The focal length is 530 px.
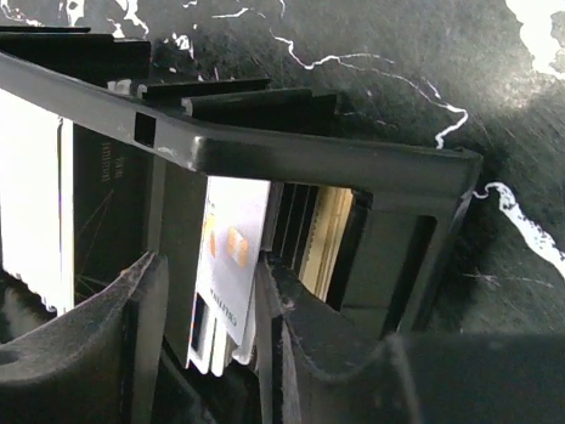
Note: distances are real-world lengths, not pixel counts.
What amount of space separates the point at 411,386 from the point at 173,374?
16.9cm

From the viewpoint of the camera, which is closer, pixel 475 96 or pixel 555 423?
pixel 555 423

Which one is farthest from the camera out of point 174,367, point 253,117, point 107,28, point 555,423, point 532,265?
point 107,28

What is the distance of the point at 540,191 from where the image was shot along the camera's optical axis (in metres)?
0.145

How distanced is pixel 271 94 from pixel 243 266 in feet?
0.177

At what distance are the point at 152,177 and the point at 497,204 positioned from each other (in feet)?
0.374

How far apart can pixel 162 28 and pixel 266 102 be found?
0.337 feet

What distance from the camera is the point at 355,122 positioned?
6.71 inches

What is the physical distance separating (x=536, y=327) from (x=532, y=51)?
0.245 feet

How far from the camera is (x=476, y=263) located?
159 mm

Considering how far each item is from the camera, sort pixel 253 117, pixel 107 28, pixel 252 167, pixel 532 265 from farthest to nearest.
pixel 107 28, pixel 532 265, pixel 253 117, pixel 252 167

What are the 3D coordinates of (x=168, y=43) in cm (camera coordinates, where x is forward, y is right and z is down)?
(21.0, -4.7, -6.9)

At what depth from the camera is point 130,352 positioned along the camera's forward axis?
0.292ft

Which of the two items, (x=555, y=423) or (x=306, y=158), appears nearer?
(x=555, y=423)

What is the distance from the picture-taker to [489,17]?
5.55 inches

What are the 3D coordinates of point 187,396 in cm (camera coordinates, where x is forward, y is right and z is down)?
(18.6, -3.4, 6.5)

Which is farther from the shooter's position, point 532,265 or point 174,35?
point 174,35

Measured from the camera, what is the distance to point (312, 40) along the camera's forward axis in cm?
17.2

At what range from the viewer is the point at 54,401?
52mm

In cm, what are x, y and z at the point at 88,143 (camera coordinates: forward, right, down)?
(17.3, -6.6, -2.3)

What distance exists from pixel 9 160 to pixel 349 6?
139 millimetres

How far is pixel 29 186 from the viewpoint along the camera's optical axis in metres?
0.191

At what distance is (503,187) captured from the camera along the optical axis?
0.491 ft
